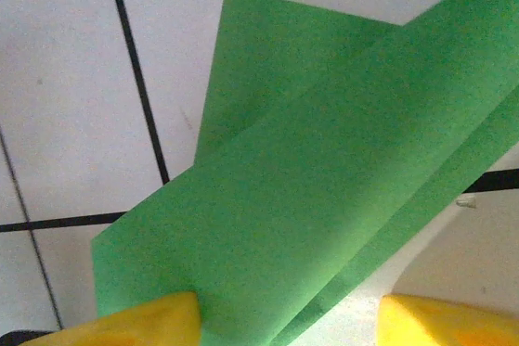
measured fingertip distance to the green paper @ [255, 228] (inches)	1
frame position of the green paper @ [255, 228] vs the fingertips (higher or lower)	higher
